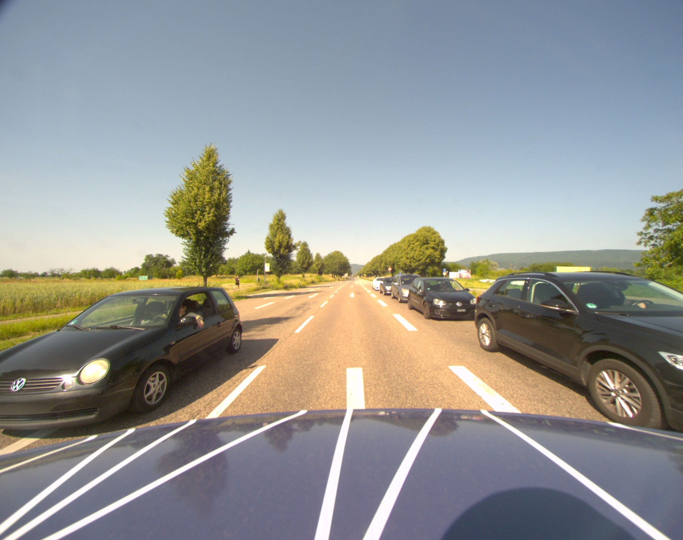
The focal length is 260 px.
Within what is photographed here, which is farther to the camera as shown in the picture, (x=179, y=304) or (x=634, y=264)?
(x=634, y=264)

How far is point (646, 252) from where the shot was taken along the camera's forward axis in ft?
74.2

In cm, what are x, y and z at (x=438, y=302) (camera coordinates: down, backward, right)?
(108, -854, 325)

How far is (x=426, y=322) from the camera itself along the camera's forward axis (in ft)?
28.9

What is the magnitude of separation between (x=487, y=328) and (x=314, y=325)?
5481 millimetres

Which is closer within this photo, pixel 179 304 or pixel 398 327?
pixel 179 304

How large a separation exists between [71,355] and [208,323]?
1.98 m

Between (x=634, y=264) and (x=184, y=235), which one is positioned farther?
(x=634, y=264)

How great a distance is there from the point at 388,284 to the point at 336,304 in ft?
22.3

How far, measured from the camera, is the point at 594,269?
28.3 metres

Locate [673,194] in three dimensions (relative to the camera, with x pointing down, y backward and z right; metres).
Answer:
(-6.56, -21.96, 29.00)

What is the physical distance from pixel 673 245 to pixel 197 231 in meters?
37.1

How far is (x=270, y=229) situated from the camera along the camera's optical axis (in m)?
38.8

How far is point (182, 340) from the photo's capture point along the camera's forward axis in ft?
12.6

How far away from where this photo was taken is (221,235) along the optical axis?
19.4m

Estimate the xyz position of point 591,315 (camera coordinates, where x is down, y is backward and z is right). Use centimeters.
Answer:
(69, -376, 377)

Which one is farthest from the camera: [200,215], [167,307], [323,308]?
[200,215]

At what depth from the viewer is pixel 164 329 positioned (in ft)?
12.3

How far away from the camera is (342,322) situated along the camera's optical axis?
9.27 m

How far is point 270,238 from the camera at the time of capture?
3800cm

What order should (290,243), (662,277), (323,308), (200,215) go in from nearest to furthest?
(323,308), (200,215), (662,277), (290,243)

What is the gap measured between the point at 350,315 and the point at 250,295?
16975 millimetres

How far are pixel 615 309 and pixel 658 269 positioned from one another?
27.9m
